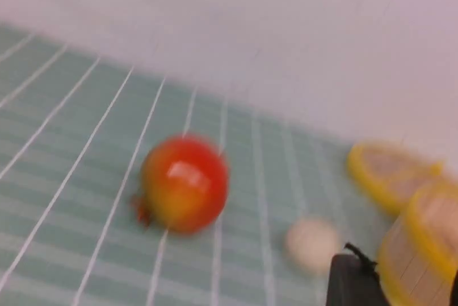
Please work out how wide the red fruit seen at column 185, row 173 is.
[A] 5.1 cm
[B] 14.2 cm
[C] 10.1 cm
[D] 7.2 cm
[D] 7.2 cm
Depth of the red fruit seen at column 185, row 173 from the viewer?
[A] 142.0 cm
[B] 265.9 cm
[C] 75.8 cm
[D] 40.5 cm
[D] 40.5 cm
